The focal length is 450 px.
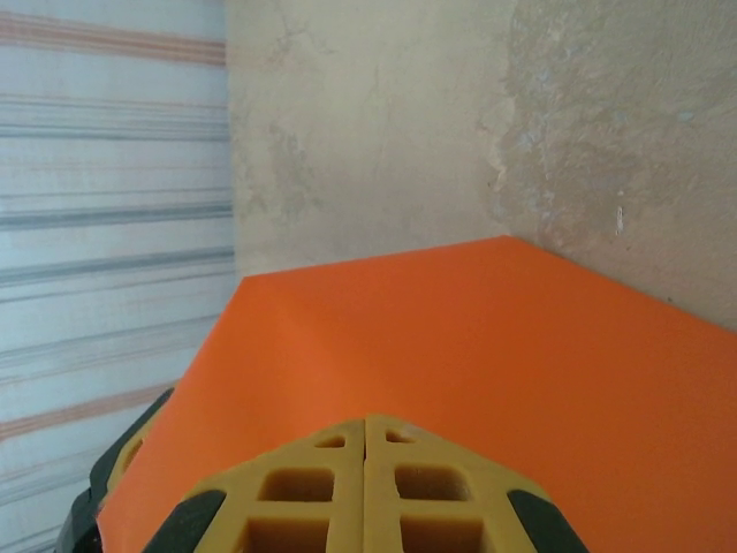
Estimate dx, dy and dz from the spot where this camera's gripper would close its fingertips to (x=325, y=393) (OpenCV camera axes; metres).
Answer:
(-0.011, -0.004, 0.019)

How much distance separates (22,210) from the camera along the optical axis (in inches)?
22.49

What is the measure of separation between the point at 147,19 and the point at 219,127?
0.16 m

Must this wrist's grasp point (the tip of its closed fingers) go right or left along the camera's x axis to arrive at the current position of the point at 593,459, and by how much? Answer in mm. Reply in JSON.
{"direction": "right", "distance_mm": 51}

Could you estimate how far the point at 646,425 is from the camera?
115 millimetres

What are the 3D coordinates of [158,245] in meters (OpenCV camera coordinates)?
(-0.311, -0.042, 0.677)

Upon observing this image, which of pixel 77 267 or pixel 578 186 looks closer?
pixel 578 186

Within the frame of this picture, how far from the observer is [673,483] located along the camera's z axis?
0.327 feet

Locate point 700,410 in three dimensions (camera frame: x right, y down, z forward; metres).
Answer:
(0.092, 0.038, 0.124)

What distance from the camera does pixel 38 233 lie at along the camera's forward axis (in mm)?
588

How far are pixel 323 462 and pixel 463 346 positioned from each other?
7.2cm

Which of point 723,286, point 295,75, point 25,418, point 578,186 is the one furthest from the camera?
point 25,418

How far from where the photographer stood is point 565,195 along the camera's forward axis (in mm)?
220

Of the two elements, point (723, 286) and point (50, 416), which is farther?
point (50, 416)

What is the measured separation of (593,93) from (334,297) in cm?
15.2

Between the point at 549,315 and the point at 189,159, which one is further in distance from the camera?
the point at 189,159

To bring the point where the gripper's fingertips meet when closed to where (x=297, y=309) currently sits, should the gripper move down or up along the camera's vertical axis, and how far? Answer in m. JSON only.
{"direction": "up", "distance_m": 0.023}

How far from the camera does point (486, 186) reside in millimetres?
261

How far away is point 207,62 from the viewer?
2.082ft

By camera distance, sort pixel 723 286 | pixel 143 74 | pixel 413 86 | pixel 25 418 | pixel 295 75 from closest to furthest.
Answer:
pixel 723 286 < pixel 413 86 < pixel 295 75 < pixel 143 74 < pixel 25 418

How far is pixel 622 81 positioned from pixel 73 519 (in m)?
0.26

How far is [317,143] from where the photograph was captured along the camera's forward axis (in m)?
0.42

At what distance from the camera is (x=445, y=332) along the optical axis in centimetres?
14.0

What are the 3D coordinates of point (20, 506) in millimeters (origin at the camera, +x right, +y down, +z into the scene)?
(-530, 357, 692)

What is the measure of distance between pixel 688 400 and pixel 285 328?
117 millimetres

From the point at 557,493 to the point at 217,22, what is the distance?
0.70 m

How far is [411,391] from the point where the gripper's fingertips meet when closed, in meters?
0.02
